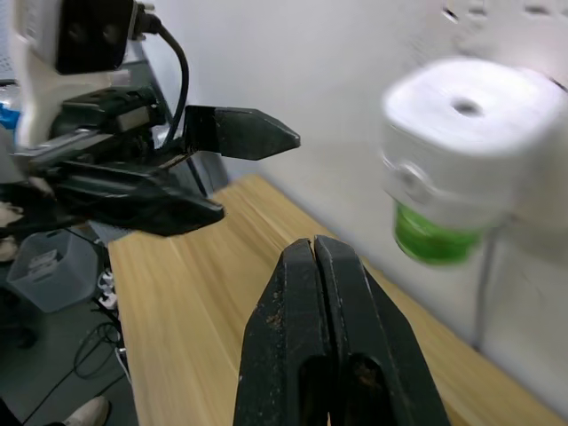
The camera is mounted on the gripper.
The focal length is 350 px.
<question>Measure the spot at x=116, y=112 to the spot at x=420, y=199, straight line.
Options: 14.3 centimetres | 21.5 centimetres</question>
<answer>14.3 centimetres</answer>
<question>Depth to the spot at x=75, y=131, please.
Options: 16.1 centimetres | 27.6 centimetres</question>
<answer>16.1 centimetres</answer>
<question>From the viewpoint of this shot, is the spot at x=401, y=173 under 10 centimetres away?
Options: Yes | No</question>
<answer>No</answer>
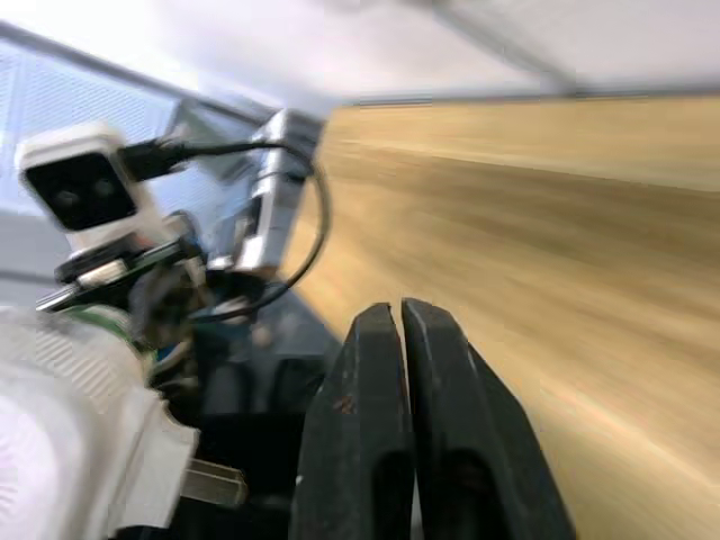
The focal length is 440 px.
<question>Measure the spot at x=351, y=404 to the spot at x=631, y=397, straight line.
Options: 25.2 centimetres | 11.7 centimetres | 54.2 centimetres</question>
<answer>25.2 centimetres</answer>
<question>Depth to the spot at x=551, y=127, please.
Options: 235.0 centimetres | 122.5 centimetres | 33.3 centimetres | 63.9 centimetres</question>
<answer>33.3 centimetres</answer>
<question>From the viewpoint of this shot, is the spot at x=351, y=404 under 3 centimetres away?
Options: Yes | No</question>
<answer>No</answer>
